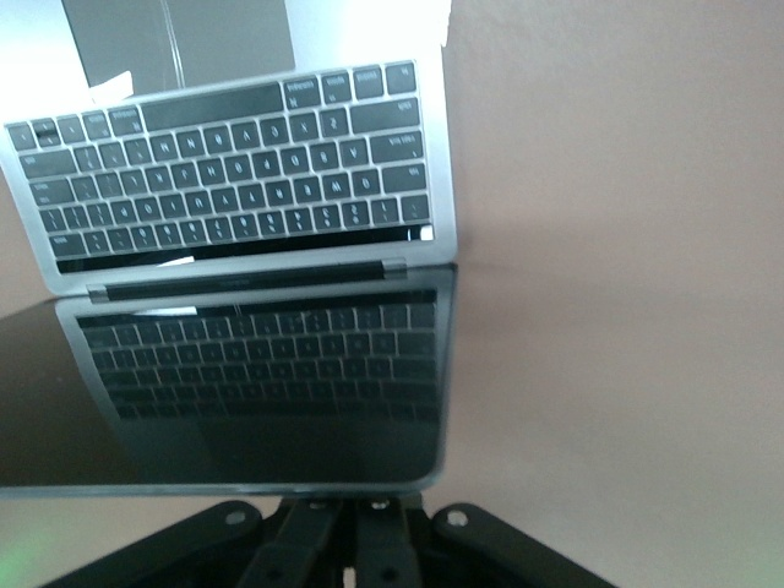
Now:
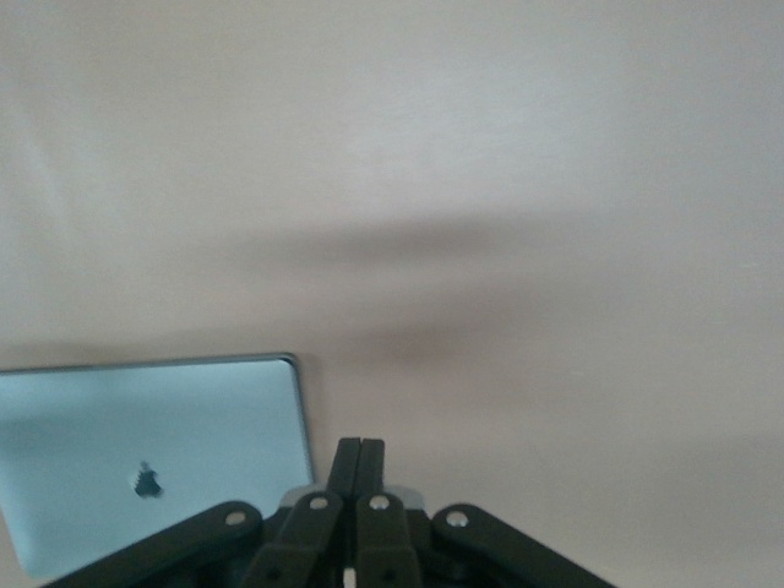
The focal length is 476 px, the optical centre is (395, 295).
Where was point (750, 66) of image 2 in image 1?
out of view
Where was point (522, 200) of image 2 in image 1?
out of view
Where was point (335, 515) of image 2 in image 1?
on the gripper
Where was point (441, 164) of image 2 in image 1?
out of view
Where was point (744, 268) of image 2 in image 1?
out of view
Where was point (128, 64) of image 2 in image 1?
out of view
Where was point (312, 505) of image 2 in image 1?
on the gripper
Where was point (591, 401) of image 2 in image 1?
out of view
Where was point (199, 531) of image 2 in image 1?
on the gripper
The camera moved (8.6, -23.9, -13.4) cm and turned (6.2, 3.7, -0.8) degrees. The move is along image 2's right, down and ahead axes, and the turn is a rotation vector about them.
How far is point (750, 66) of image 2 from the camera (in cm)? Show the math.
In image 1: out of view, so can't triangulate
Estimated depth ≈ 32.2 cm
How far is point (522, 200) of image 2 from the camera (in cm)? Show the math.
In image 1: out of view, so can't triangulate
Estimated depth ≈ 35.3 cm
